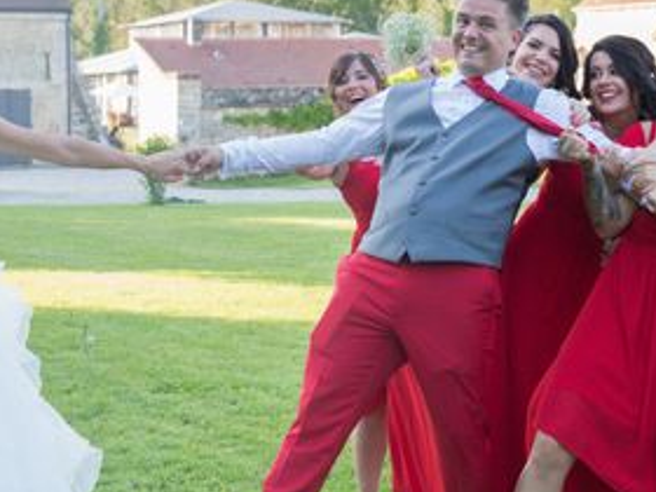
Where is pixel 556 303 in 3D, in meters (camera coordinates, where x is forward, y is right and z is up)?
(5.98, 0.94, -0.24)

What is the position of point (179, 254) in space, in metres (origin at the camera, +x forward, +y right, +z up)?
(18.75, -1.92, -0.10)

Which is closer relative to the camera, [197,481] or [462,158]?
[462,158]

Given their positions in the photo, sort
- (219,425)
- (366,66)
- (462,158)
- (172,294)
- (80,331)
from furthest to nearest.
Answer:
(172,294) > (80,331) > (219,425) > (366,66) > (462,158)

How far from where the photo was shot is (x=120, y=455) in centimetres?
802

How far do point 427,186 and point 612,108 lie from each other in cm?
103

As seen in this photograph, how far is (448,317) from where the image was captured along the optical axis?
5399mm

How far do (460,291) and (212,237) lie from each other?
15.9m

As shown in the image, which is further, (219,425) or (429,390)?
(219,425)

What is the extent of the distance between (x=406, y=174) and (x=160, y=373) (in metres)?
5.24

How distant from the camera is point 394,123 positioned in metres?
5.60

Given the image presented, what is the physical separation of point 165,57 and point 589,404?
164ft

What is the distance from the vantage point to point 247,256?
60.5 ft

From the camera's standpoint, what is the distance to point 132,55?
62.6 m

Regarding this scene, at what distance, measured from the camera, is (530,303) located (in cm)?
600

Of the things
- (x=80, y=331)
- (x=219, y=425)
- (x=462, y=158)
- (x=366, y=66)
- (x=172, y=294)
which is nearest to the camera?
(x=462, y=158)

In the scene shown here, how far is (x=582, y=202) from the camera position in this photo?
5831mm

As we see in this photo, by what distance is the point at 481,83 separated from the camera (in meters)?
5.52

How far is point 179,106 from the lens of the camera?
49.4 metres

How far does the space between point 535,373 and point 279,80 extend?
47086 millimetres

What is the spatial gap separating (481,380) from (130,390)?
4.74 meters

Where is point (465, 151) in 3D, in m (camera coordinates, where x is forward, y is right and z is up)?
(5.41, 0.51, 0.36)

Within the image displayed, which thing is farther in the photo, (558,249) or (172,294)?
(172,294)
